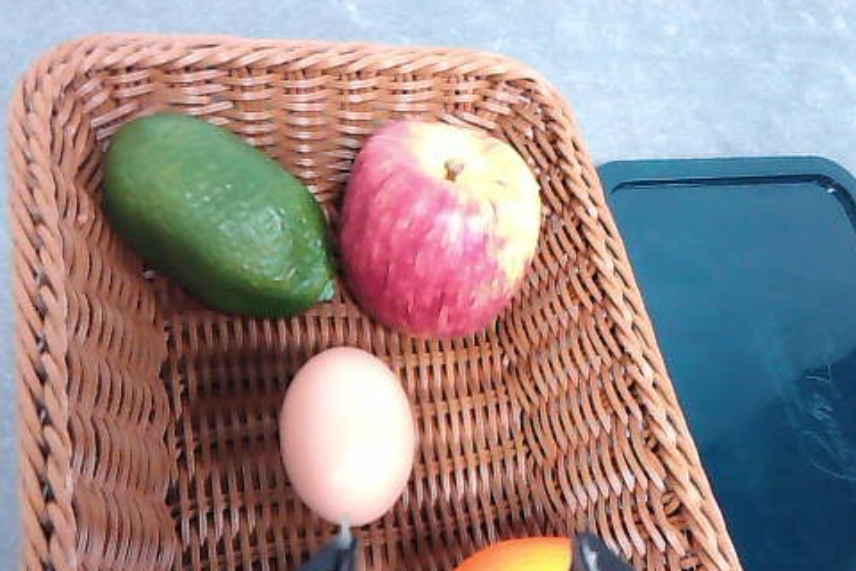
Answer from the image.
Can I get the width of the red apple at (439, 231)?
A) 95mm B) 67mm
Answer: B
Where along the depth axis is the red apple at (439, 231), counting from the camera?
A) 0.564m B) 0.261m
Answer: B
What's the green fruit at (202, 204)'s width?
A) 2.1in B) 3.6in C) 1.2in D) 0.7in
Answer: A
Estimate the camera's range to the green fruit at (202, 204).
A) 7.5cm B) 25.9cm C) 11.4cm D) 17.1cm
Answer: B
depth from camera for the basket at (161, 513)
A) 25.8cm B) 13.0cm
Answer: A
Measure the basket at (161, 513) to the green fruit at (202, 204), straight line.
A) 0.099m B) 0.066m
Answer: A
